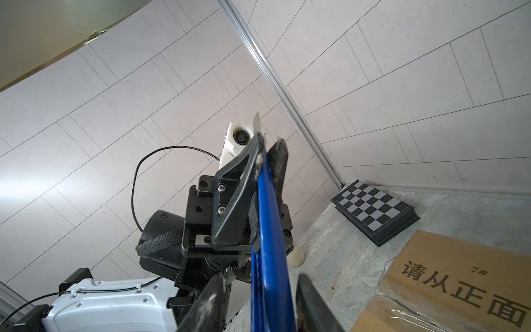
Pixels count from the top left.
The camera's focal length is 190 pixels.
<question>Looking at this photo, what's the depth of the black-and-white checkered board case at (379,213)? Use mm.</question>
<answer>527 millimetres or so.</answer>
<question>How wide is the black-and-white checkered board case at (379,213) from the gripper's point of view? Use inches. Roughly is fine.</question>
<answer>Somewhere near 5 inches.</answer>
